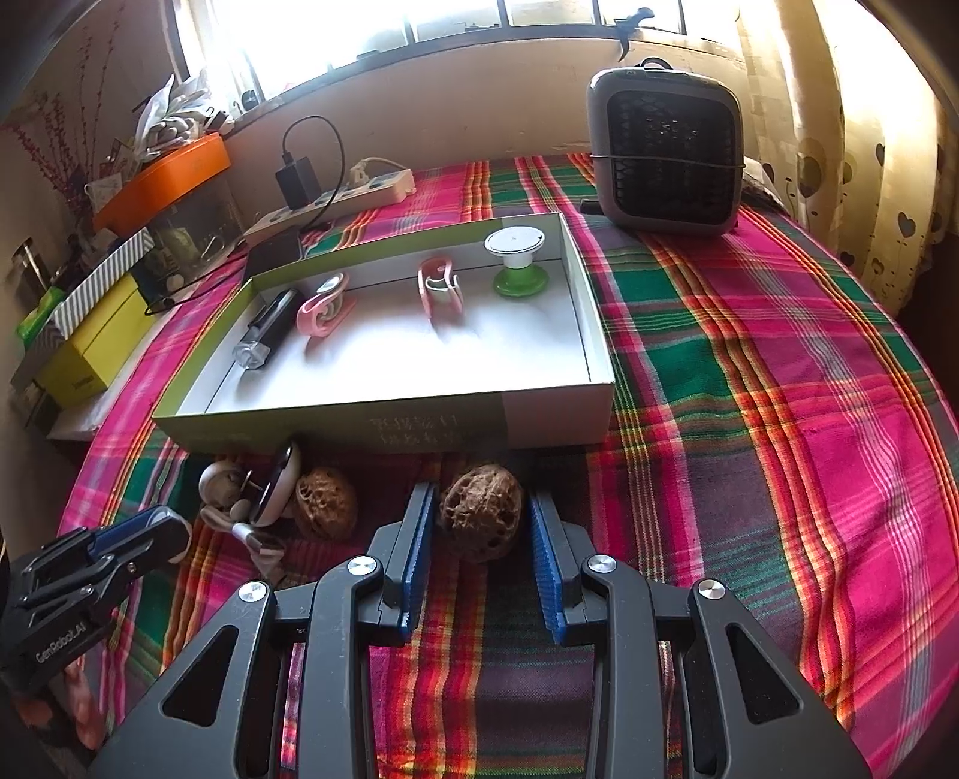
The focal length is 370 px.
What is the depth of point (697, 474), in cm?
12.1
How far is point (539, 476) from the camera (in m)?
0.135
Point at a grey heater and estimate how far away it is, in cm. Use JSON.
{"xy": [666, 153], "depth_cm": 18.7}
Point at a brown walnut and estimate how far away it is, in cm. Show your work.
Position in the image: (480, 513)
Edge pixels: (448, 536), (523, 490)
Size in pixels = sqrt((523 - 448)**2 + (536 - 490)**2) = 88 px
True size ~ 2.7 cm
Distance from the camera = focal length * true size / size in pixels = 370 * 2.7 / 88 = 11.4 cm
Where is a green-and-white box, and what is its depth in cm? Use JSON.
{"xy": [420, 429], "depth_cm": 13.6}
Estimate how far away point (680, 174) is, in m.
0.193
